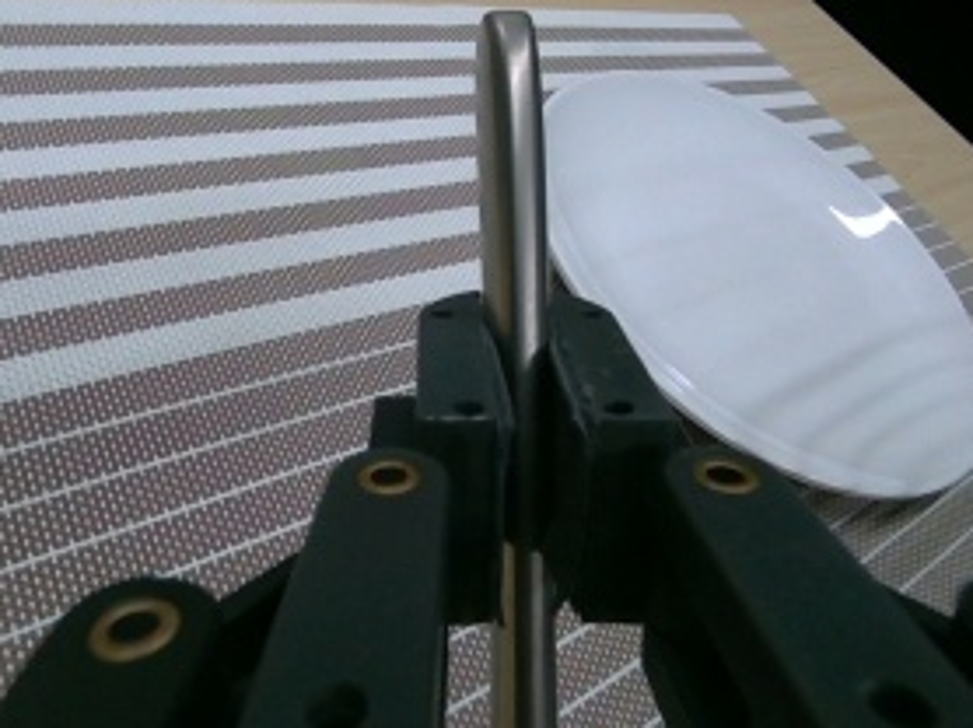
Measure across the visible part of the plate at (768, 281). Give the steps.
Physical size ≈ 19.6 cm
Opposite edges: (565, 89), (954, 478)
Apparent size = sqrt((954 - 565)^2 + (478 - 89)^2) = 550 px
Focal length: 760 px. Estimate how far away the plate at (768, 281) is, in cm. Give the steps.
Distance from the camera = focal length * physical size / apparent size = 760 * 19.6 / 550 = 27.1 cm
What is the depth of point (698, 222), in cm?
30.4
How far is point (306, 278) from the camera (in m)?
0.22
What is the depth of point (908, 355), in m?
0.30
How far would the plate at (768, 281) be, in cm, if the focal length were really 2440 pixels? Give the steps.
Distance from the camera = focal length * physical size / apparent size = 2440 * 19.6 / 550 = 87.0 cm
